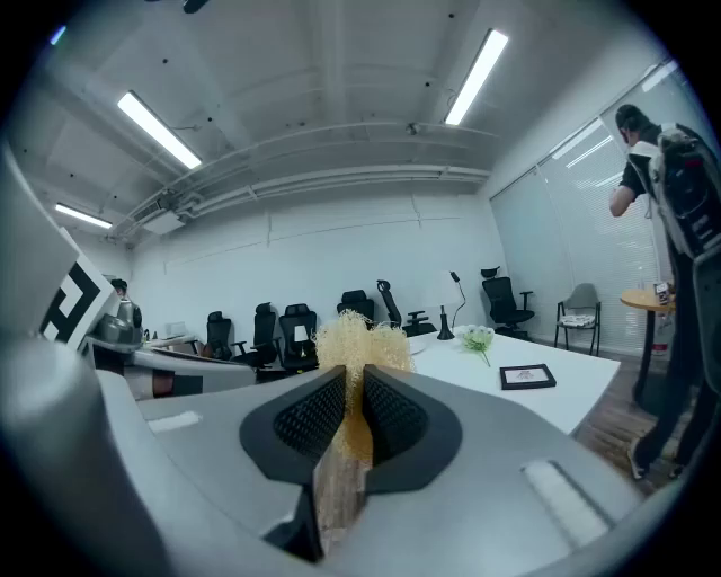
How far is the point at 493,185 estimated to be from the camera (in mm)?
2010

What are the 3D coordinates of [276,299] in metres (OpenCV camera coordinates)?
(-1.163, 0.173, 2.314)

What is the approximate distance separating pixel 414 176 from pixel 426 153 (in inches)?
25.51

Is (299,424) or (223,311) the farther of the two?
(223,311)

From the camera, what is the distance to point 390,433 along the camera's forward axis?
0.073 metres

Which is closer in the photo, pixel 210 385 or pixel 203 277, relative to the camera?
pixel 210 385

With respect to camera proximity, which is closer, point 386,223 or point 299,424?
point 299,424

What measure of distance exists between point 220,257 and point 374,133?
297.3 centimetres

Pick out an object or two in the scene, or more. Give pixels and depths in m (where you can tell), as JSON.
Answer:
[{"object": "scrubber", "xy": [358, 337], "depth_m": 0.116}, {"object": "table", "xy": [585, 388]}]

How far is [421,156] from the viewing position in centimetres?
218.9

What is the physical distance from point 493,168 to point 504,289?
186.6 centimetres

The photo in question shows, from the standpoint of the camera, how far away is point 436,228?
7.982 ft

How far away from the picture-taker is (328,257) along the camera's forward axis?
7.770ft

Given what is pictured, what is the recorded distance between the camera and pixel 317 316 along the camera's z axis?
7.580 ft

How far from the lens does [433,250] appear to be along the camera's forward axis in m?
2.408

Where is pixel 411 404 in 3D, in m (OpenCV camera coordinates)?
(0.023, 0.050, 0.062)

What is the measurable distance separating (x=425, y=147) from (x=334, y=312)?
9.539 feet

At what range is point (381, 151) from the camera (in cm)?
217.0
